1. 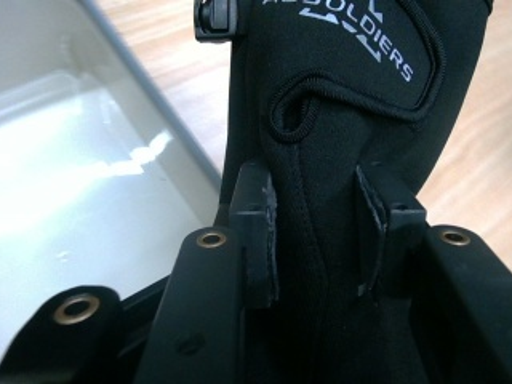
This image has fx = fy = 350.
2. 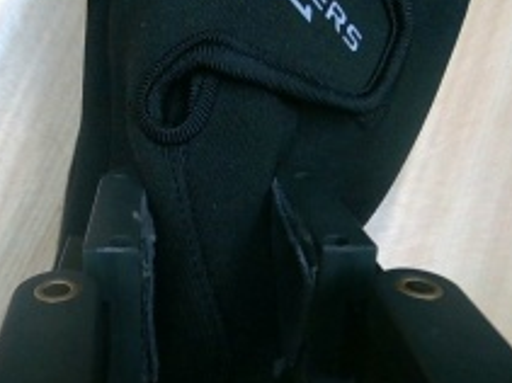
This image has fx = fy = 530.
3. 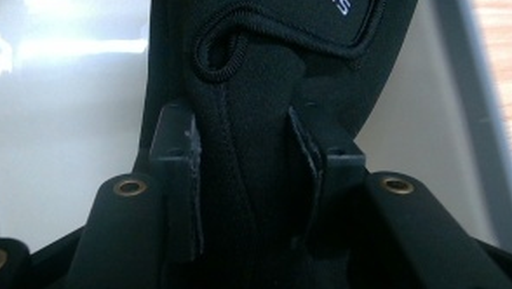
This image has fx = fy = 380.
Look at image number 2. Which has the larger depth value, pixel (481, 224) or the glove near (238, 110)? pixel (481, 224)
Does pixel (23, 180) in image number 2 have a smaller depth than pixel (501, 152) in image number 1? yes
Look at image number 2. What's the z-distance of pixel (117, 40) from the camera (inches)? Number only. 4.3
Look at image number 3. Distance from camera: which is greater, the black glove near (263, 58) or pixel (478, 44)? pixel (478, 44)
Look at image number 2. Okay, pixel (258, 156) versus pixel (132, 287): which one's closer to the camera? pixel (132, 287)
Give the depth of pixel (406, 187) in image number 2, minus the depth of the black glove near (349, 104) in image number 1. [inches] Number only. 3.0
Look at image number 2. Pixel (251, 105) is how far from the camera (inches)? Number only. 4.3
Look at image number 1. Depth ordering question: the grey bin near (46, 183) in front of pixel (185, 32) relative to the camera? yes
